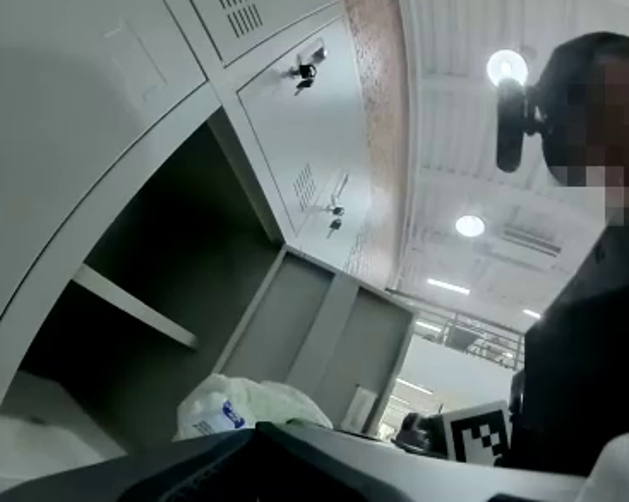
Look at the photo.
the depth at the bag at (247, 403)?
19.4 cm
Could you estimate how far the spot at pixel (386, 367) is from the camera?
38.8 cm
